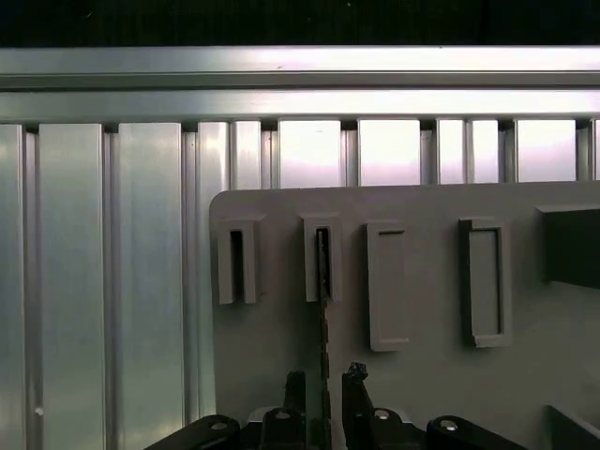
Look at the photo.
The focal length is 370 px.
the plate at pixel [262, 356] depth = 0.179 metres
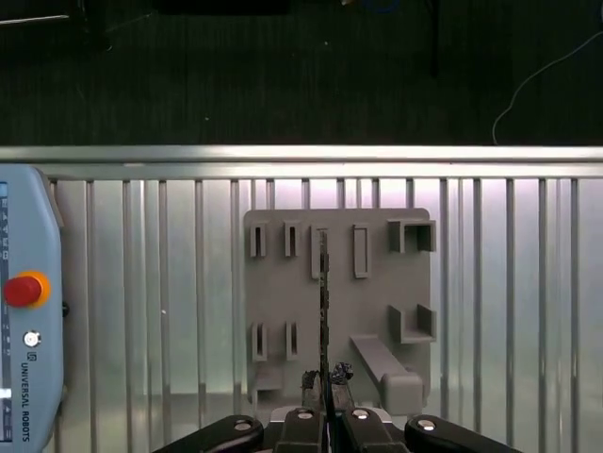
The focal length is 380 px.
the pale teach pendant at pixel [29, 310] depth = 0.363 metres
